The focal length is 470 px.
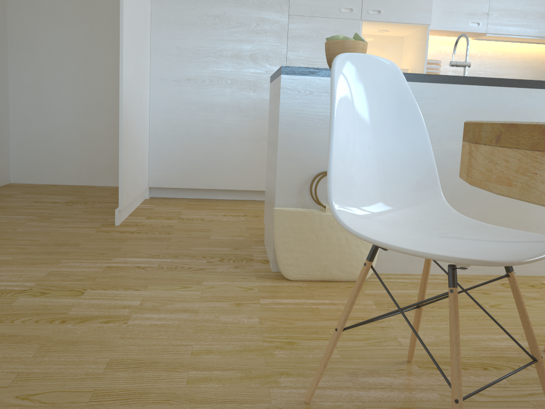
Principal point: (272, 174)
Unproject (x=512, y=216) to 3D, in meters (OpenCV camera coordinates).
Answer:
(1.16, 0.20, 2.29)

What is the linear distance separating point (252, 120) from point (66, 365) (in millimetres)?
2793

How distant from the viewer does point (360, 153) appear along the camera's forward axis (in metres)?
1.21

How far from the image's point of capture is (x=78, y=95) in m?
4.34

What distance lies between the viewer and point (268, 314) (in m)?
1.73

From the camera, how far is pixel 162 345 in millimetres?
1468

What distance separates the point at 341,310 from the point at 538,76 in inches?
159

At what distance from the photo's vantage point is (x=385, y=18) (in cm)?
390

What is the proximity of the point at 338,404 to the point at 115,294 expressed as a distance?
1.03 meters

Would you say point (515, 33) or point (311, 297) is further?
point (515, 33)

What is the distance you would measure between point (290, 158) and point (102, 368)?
3.86 ft

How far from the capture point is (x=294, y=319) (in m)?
1.70

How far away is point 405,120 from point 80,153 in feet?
12.4

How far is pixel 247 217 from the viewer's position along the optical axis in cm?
339

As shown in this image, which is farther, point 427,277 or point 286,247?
point 286,247

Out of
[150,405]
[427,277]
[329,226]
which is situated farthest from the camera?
[329,226]

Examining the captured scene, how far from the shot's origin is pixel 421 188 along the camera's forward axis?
1.31 m

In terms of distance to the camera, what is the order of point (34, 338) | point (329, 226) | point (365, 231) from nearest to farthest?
point (365, 231) → point (34, 338) → point (329, 226)

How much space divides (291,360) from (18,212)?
8.30 feet

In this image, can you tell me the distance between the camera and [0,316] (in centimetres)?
162

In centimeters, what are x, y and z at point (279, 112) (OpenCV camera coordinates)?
(3, -28, 213)

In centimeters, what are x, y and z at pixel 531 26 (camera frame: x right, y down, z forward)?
(233, -133, 423)

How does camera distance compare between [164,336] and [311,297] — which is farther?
[311,297]
